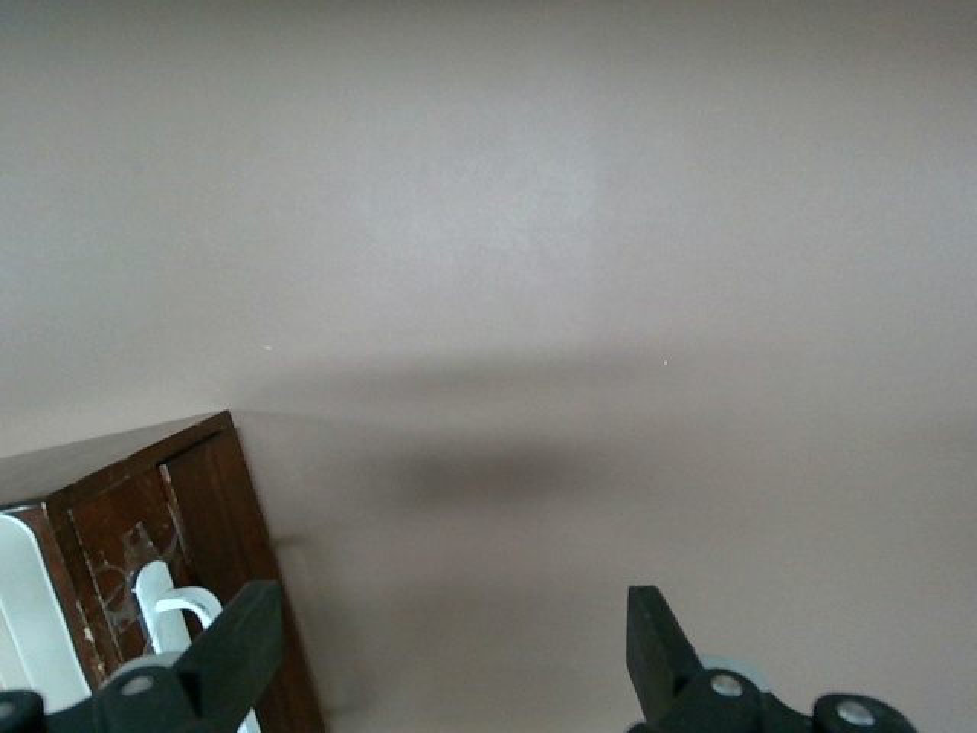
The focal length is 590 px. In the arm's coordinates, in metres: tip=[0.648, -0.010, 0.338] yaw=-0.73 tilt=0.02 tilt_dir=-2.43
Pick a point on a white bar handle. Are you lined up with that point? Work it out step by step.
White bar handle: pixel (162, 602)
Where the gripper would land: (477, 364)
Offset right in the picture ≈ -0.186 m
Offset up in the picture ≈ -0.116 m
Picture right, in the arm's axes = (cos(yaw), sin(yaw)) = (cos(-0.73), sin(-0.73)) = (0.745, -0.667)
Picture up, in the arm's axes = (-sin(yaw), cos(yaw)) = (0.667, 0.745)
Move = offset right × picture right + offset up × picture up = -0.186 × (0.745, -0.667) + (-0.116) × (0.667, 0.745) = (-0.216, 0.038) m
Goal = tip + move = (0.648, -0.010) + (-0.216, 0.038) = (0.432, 0.028) m
Distance to move = √((-0.216)² + 0.038²) = 0.219 m
Lined up (within 0.02 m)? 0.219 ≥ 0.02, so no
